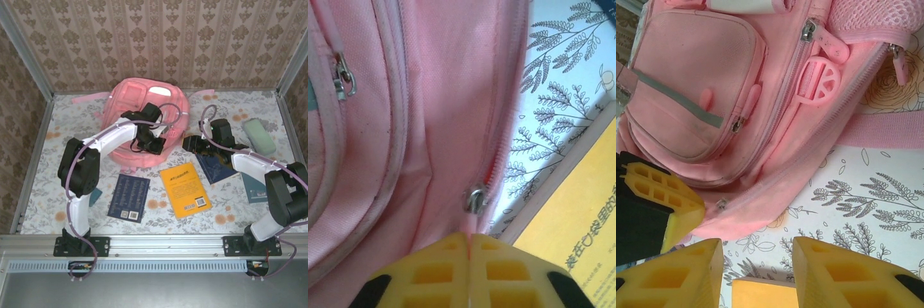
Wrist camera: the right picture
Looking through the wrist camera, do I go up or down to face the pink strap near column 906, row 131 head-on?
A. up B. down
A.

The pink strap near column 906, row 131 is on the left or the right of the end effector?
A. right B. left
A.

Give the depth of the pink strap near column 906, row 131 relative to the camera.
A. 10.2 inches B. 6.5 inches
B.

